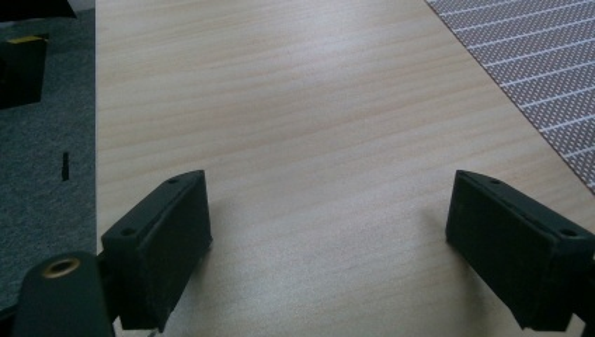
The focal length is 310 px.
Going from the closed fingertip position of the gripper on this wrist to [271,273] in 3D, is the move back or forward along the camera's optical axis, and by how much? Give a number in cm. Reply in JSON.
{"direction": "back", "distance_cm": 1.8}

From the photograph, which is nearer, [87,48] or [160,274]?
[160,274]

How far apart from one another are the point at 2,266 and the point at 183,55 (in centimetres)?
99.9

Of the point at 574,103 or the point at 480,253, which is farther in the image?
the point at 574,103

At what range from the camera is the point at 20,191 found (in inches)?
34.66

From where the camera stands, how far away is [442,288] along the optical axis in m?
0.093

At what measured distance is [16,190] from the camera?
0.882 m

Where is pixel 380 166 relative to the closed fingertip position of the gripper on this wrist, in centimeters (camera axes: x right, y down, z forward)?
(2.2, -0.8, 0.1)

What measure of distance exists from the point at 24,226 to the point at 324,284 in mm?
1066

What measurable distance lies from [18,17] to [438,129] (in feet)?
4.218

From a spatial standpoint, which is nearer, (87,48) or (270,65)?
(270,65)

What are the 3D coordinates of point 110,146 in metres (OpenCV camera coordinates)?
(-0.074, -0.009, 0.119)

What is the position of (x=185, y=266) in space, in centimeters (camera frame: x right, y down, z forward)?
(-2.7, 2.4, 7.3)

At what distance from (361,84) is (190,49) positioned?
0.083 metres

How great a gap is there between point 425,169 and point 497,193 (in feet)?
0.137

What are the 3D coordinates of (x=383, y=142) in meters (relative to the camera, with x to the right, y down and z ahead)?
(0.034, -0.010, 0.119)

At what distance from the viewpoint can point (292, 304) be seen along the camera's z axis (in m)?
0.091

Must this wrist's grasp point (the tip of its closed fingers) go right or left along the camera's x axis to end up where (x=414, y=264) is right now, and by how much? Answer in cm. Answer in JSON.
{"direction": "right", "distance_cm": 2.8}

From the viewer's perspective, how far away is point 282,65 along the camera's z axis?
14.0cm

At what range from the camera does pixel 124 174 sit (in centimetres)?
11.3

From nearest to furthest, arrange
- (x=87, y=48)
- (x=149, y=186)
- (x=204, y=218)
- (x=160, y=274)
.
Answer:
(x=160, y=274) < (x=204, y=218) < (x=149, y=186) < (x=87, y=48)

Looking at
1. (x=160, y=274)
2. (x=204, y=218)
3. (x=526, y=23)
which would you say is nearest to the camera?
(x=160, y=274)

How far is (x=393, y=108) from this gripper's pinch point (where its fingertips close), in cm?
4.7

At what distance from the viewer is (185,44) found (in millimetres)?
148

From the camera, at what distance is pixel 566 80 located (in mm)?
135

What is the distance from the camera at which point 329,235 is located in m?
0.101

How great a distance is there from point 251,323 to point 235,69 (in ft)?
0.343
